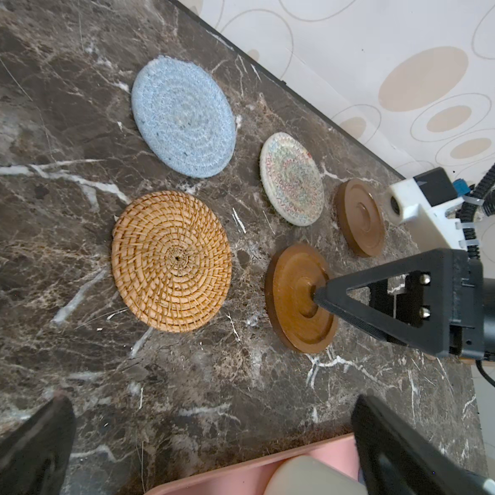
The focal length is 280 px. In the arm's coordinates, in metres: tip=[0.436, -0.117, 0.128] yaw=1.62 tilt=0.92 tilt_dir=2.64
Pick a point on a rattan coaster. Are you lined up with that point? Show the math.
Rattan coaster: pixel (172, 256)
Going straight down, the gripper lands at: (109, 378)
Gap right in the image ≈ 0.038 m
Gap up in the image ≈ 0.081 m
Image right, in the arm's axes = (cos(yaw), sin(yaw)) = (cos(1.62), sin(1.62)) = (-0.049, 0.999)
Image up, in the arm's axes = (-sin(yaw), cos(yaw)) = (-0.999, -0.049)
Move = gap right × image right + gap up × image up = 0.038 × (-0.049, 0.999) + 0.081 × (-0.999, -0.049) = (-0.083, 0.034) m
Goal = tip + move = (0.436, -0.117) + (-0.083, 0.034) = (0.353, -0.083) m
Length of the move = √((-0.083)² + 0.034²) = 0.090 m
Lined up (within 0.02 m)? 0.090 ≥ 0.02, so no
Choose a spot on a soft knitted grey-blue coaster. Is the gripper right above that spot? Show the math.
Soft knitted grey-blue coaster: pixel (180, 106)
Going straight down, the gripper lands at: (109, 378)
Gap right in the image ≈ 0.037 m
Gap up in the image ≈ 0.210 m
Image right, in the arm's axes = (cos(yaw), sin(yaw)) = (cos(1.62), sin(1.62)) = (-0.049, 0.999)
Image up, in the arm's axes = (-sin(yaw), cos(yaw)) = (-0.999, -0.049)
Move = gap right × image right + gap up × image up = 0.037 × (-0.049, 0.999) + 0.210 × (-0.999, -0.049) = (-0.212, 0.027) m
Goal = tip + move = (0.436, -0.117) + (-0.212, 0.027) = (0.224, -0.090) m
Length of the move = √((-0.212)² + 0.027²) = 0.214 m
Lined up (within 0.02 m)? 0.214 ≥ 0.02, so no
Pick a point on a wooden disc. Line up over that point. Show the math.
Wooden disc: pixel (303, 324)
Going straight down, the gripper lands at: (109, 378)
Gap right in the image ≈ 0.184 m
Gap up in the image ≈ 0.036 m
Image right, in the arm's axes = (cos(yaw), sin(yaw)) = (cos(1.62), sin(1.62)) = (-0.049, 0.999)
Image up, in the arm's axes = (-sin(yaw), cos(yaw)) = (-0.999, -0.049)
Move = gap right × image right + gap up × image up = 0.184 × (-0.049, 0.999) + 0.036 × (-0.999, -0.049) = (-0.045, 0.182) m
Goal = tip + move = (0.436, -0.117) + (-0.045, 0.182) = (0.391, 0.065) m
Length of the move = √((-0.045)² + 0.182²) = 0.187 m
Lined up before moving (within 0.02 m)? 0.187 ≥ 0.02, so no
